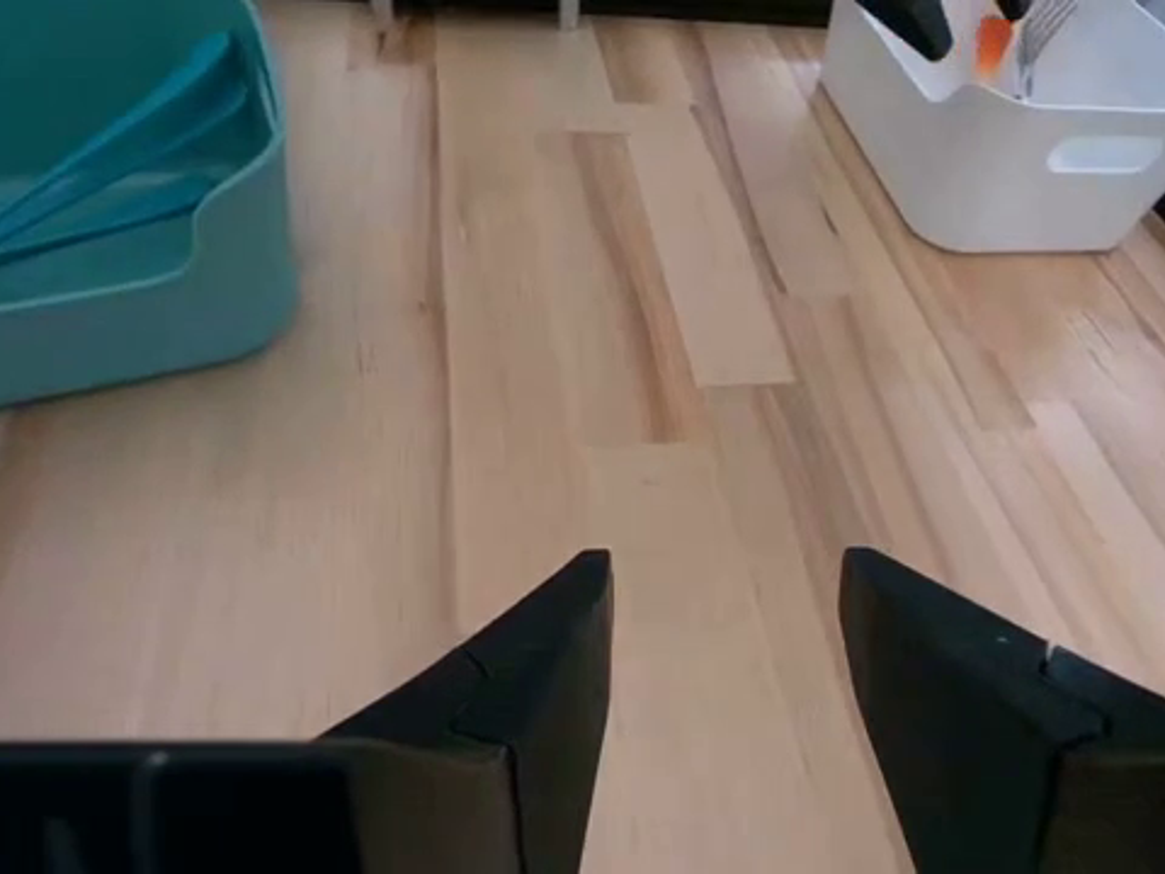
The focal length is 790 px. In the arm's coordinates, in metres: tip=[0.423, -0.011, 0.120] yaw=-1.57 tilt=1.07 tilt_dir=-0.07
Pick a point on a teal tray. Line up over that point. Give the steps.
Teal tray: at (161, 299)
Going straight down, the gripper lands at: (634, 827)
Error right in the image ≈ -0.154 m
Error up in the image ≈ 0.128 m
Image right, in the arm's axes = (cos(yaw), sin(yaw)) = (cos(-1.57), sin(-1.57)) = (0.001, -1.000)
Image up, in the arm's axes = (-sin(yaw), cos(yaw)) = (1.000, 0.001)
Move = error right * image right + error up * image up = -0.154 * (0.001, -1.000) + 0.128 * (1.000, 0.001) = (0.128, 0.154) m
Target = tip + move = (0.423, -0.011) + (0.128, 0.154) = (0.551, 0.143) m
Length of the move = sqrt(0.128^2 + 0.154^2) = 0.200 m
Lined up to begin with (within 0.02 m)? 0.200 >= 0.02, so no
